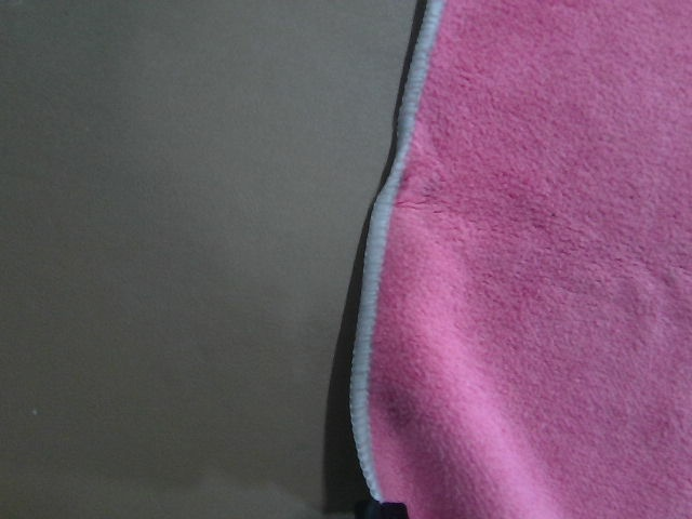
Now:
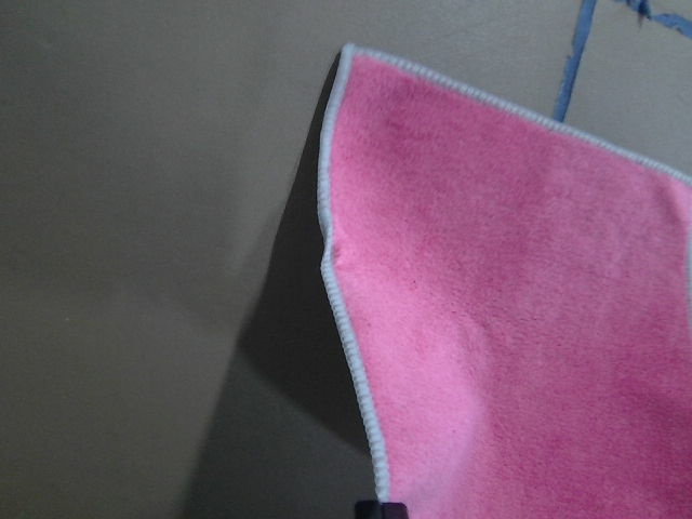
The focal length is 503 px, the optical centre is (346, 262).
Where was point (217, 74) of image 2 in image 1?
[245, 63]
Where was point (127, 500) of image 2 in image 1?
out of view
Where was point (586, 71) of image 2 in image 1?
out of view
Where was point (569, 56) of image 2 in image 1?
out of view
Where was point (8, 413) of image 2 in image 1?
out of view
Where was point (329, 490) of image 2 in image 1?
out of view
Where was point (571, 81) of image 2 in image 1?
out of view
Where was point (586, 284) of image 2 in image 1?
out of view
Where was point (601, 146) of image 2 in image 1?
out of view
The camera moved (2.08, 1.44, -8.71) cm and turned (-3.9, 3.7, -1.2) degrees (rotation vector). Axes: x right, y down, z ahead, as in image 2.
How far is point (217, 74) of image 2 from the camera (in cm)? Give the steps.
In image 1: (245, 63)
Lens distortion: small
Without the rotation = (245, 63) rotated by (3.9, -3.7, 1.2) degrees = (212, 16)
Parallax in y = 16 - 74 = -58 px
Pixels from centre = 16 - 262 = -246 px
Depth = (focal length * move down - pixels from centre * move ahead) / parallax = (503 * 1.44 - (-246) * (-8.71)) / (-58) = (724.32 - 2142.66) / (-58) = -1418.34 / (-58) = 24.5 cm
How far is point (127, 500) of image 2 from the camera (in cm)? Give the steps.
In image 1: out of view, so can't triangulate
Estimated depth ~ 24.4 cm
